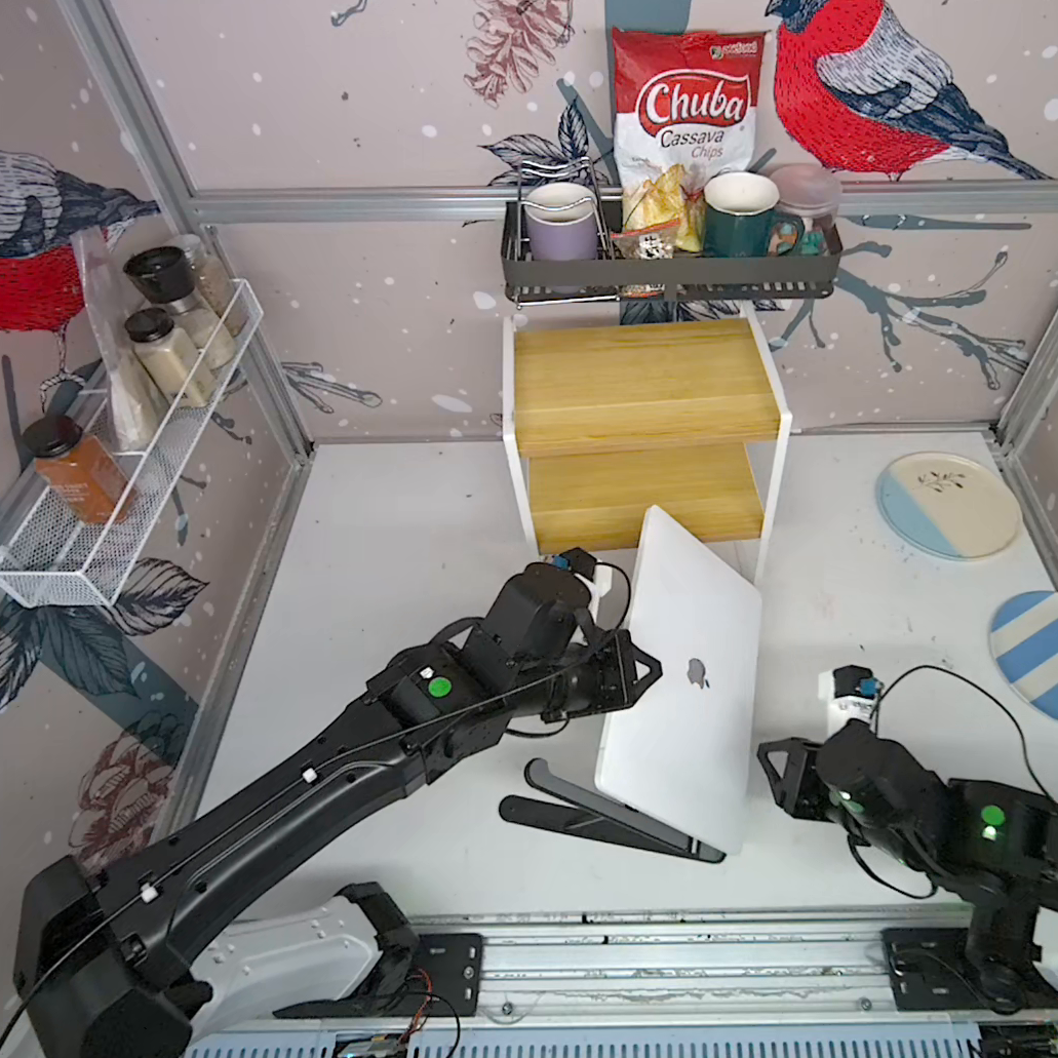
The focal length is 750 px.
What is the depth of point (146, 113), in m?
0.85
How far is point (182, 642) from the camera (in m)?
0.95
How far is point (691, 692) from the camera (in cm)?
76.1
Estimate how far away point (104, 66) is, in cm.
80.7
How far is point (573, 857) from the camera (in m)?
0.82
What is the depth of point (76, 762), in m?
0.78
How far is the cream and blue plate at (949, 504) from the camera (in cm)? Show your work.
Edge pixels: (879, 504), (1019, 504)
Real size ≈ 21.4 cm
Apparent size = 1019 - 879 = 140 px
Depth = focal length × real size / apparent size = 750 × 21.4 / 140 = 114.6 cm
